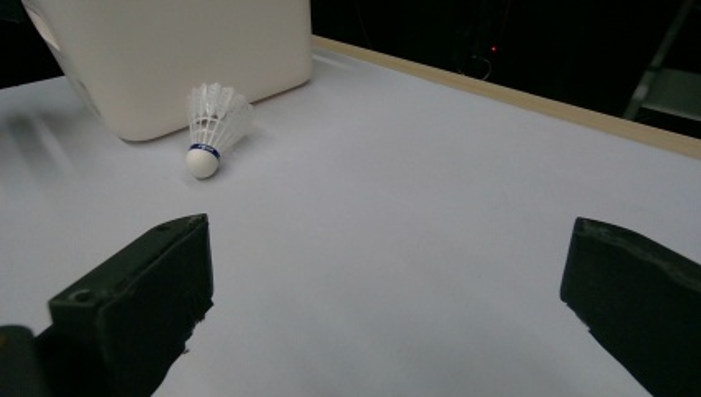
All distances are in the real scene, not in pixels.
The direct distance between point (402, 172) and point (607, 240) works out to 23.5 cm.
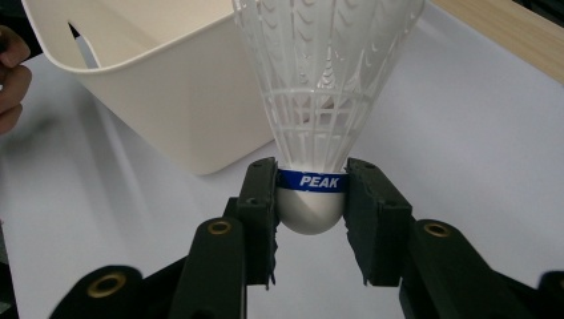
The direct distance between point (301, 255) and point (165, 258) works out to 11.4 cm.
